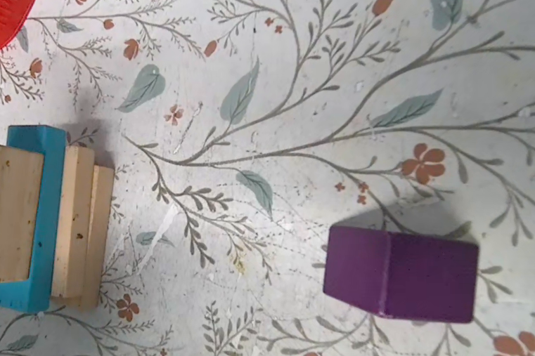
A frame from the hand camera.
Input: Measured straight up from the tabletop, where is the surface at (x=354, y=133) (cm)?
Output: 0.0 centimetres.
